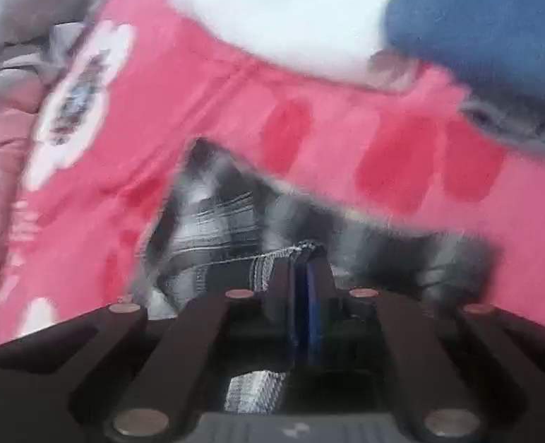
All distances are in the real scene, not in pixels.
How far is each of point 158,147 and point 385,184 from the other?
0.716 ft

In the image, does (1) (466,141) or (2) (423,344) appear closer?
(2) (423,344)

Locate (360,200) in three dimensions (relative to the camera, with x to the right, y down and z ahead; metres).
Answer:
(0.037, -0.009, 0.219)

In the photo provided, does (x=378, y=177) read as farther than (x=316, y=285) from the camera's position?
Yes

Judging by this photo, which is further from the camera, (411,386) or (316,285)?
(316,285)

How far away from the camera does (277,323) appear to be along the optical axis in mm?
98

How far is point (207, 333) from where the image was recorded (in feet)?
0.280

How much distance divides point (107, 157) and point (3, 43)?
1.267ft

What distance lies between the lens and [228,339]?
0.307ft

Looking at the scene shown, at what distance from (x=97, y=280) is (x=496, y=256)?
11.60 inches

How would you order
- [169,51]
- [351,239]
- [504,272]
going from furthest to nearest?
[169,51] → [351,239] → [504,272]

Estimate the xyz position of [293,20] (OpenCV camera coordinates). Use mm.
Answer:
(11, -109, 274)

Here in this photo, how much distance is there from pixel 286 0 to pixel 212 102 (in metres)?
0.095

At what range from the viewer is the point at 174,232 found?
28.7 cm

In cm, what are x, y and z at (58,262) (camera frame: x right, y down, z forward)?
(-19.1, 4.0, 44.8)

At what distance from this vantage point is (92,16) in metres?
0.728

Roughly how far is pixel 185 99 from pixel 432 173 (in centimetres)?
23.8

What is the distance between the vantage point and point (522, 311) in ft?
0.487

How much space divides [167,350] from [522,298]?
0.117m

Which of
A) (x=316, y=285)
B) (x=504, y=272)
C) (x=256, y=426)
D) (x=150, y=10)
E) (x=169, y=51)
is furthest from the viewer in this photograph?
(x=150, y=10)

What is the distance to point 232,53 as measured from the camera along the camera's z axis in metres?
0.360

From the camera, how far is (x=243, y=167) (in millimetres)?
275

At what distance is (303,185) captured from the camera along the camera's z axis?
250 millimetres
